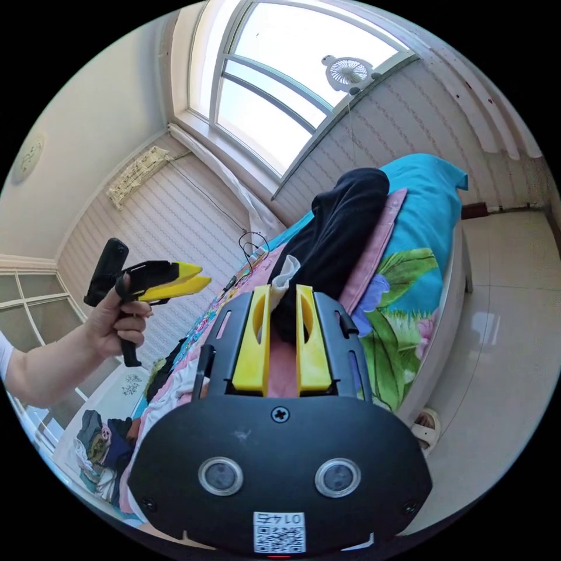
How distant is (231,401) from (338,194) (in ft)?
1.158

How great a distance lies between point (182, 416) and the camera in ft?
0.130

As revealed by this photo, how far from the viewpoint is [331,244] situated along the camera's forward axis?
20.2 cm

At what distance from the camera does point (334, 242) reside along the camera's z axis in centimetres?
20.1

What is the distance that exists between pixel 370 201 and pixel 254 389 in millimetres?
275

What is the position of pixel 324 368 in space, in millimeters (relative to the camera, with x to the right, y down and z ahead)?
(18, 35, 64)

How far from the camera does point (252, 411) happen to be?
0.045 m

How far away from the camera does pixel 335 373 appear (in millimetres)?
61

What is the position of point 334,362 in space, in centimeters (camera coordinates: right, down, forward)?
(2.4, 3.3, 6.6)

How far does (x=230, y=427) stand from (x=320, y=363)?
0.145 feet

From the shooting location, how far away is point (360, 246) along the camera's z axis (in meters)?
0.207

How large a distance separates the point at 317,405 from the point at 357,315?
136mm

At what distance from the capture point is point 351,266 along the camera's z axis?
203 millimetres

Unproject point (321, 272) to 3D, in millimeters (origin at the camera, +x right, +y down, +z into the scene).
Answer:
(49, -17, 196)

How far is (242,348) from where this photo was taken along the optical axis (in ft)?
0.239

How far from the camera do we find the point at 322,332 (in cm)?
8.0

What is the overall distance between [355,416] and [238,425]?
0.038 metres
